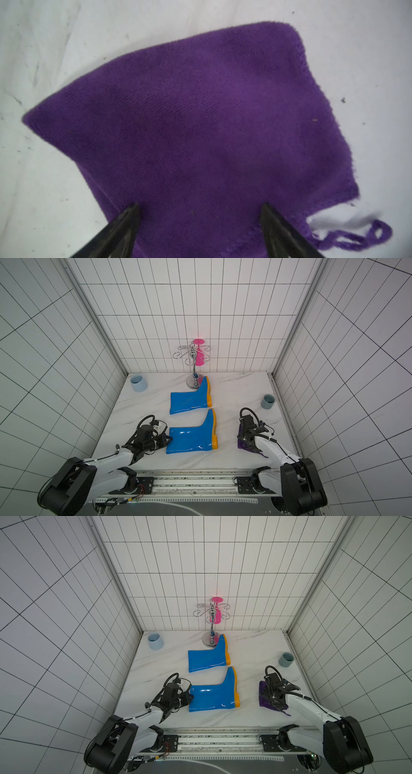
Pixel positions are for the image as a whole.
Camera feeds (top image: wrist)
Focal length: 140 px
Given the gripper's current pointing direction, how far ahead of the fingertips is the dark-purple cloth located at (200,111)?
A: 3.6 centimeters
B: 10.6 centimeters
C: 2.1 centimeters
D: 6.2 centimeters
C
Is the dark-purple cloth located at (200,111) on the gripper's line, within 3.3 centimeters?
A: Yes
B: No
B
